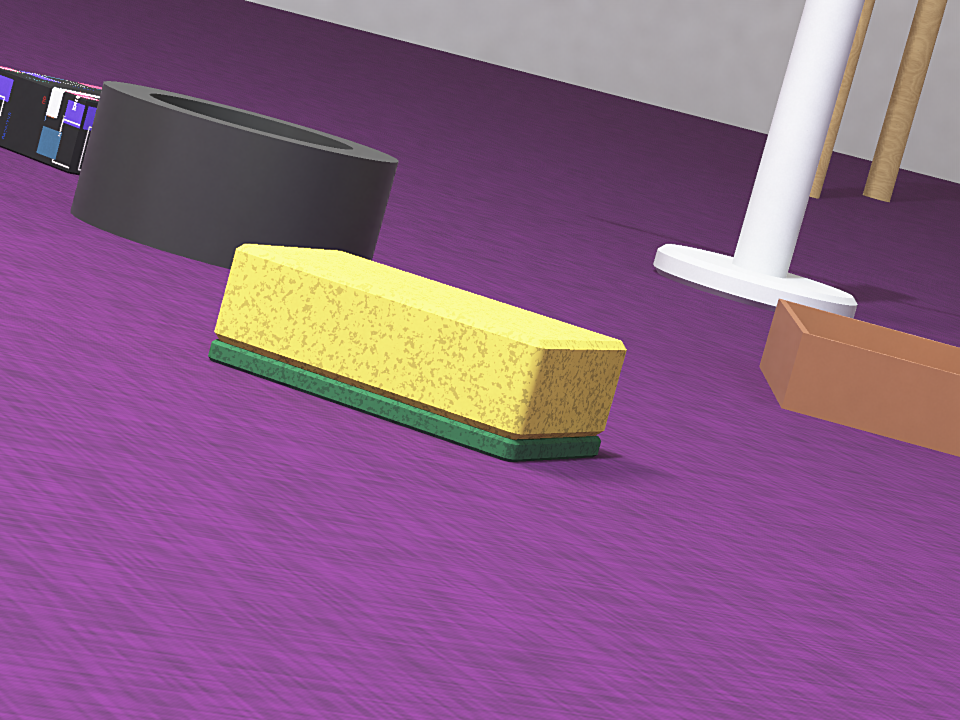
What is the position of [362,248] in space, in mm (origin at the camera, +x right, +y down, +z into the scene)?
(-42, -40, 1187)

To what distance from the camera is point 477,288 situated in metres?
1.326

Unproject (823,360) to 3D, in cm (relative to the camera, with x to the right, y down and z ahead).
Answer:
(12.3, 0.0, 119.1)

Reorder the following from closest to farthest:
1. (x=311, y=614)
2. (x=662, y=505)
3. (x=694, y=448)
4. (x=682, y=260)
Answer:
(x=311, y=614), (x=662, y=505), (x=694, y=448), (x=682, y=260)

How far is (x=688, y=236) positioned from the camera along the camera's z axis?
6.529ft

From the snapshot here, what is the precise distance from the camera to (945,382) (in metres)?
1.191

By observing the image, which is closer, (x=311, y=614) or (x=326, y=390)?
(x=311, y=614)

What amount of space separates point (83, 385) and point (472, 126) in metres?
1.787

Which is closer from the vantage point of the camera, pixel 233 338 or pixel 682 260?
pixel 233 338

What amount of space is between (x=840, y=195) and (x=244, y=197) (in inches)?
82.28

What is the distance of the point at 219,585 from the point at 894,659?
0.186 meters

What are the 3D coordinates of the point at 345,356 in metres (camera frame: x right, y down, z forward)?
(-0.036, -0.001, 0.901)

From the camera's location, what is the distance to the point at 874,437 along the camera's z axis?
1181 millimetres

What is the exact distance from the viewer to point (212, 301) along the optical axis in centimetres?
105.2

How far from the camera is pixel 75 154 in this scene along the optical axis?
1.337 m

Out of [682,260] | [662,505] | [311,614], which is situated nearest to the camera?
[311,614]

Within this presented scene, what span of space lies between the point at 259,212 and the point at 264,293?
0.804 feet

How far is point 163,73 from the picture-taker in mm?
2182

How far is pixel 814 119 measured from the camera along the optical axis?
163.3 centimetres

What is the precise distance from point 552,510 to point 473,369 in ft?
0.243

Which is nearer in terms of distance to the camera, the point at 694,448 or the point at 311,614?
the point at 311,614

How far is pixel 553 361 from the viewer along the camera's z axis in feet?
2.909

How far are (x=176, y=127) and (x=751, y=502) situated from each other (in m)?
0.309
